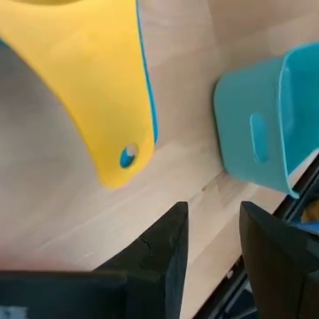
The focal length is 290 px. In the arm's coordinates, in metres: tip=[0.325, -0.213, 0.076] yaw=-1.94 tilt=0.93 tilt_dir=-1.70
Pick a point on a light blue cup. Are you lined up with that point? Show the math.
Light blue cup: pixel (247, 113)
Spot straight below the gripper: (91, 185)
Offset right in the image ≈ 0.095 m
Offset up in the image ≈ 0.039 m
Image right, in the arm's axes = (cos(yaw), sin(yaw)) = (cos(-1.94), sin(-1.94)) = (-0.361, -0.933)
Image up, in the arm's axes = (-sin(yaw), cos(yaw)) = (0.933, -0.361)
Move = offset right × image right + offset up × image up = 0.095 × (-0.361, -0.933) + 0.039 × (0.933, -0.361) = (0.002, -0.103) m
Target = tip + move = (0.325, -0.213) + (0.002, -0.103) = (0.327, -0.316) m
Length of the move = √(0.002² + (-0.103)²) = 0.103 m
Lined up (within 0.02 m)? 0.103 ≥ 0.02, so no
